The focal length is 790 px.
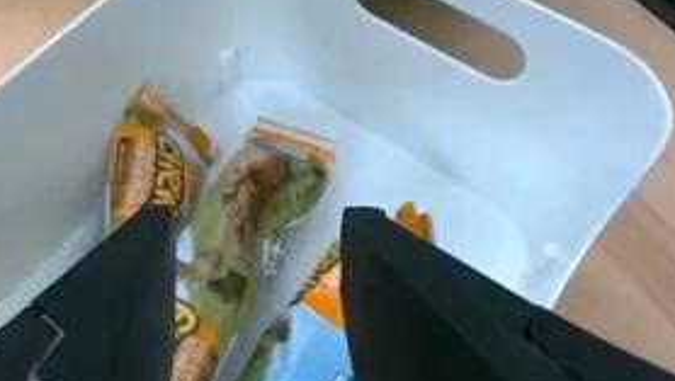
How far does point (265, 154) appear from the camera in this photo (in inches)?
9.53

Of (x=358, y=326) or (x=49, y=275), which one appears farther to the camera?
(x=49, y=275)

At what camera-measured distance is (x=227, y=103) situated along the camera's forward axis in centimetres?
27.6

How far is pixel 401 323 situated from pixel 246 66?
0.206 meters

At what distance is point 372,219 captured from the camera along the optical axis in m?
0.104

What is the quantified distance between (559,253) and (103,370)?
0.190m

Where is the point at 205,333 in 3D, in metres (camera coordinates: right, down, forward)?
(-0.034, 0.036, 0.198)

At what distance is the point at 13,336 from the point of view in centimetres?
6.6

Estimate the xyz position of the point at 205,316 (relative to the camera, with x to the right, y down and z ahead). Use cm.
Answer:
(-3.4, 3.2, 20.1)

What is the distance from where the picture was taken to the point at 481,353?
7.0 centimetres

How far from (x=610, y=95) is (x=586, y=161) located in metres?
0.021

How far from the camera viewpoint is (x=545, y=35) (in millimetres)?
222

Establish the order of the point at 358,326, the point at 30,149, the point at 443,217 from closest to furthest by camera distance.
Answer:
the point at 358,326 → the point at 30,149 → the point at 443,217

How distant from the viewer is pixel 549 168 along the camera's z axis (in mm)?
247

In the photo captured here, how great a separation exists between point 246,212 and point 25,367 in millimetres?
168

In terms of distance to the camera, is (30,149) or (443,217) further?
(443,217)

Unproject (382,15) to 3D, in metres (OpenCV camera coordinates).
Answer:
(0.015, -0.060, 0.271)

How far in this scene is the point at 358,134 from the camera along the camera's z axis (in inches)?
11.05

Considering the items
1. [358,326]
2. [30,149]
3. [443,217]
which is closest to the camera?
[358,326]

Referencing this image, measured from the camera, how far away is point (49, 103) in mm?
208

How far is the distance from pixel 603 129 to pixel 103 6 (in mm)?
138

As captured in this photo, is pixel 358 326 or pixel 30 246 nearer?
pixel 358 326
